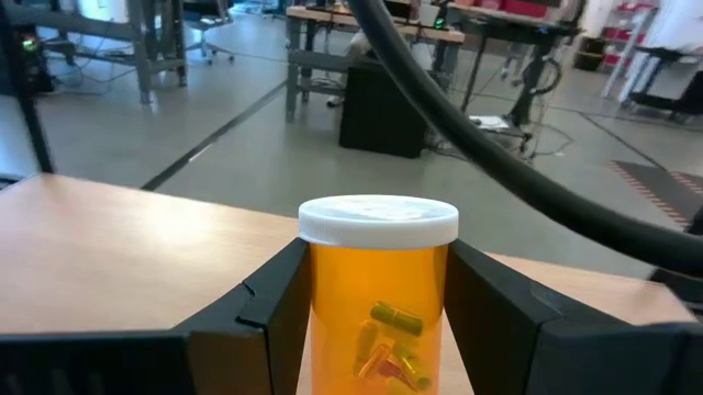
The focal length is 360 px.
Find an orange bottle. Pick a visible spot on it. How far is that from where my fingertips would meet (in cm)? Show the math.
Where the fingertips would meet: at (384, 257), depth ≈ 10.9 cm
Orange bottle: at (379, 291), depth ≈ 8.8 cm
Forward = object depth − fingertip depth = 8.8 − 10.9 = -2.1 cm
Right of the fingertips ≈ -0.3 cm
Down from the fingertips ≈ 0.5 cm
Straight-line distance = √(forward² + right² + down²) = √((-2.1)² + (-0.3)² + 0.5²) = 2.2 cm
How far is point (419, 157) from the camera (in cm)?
242.5
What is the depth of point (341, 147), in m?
2.42
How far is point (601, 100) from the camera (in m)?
4.48
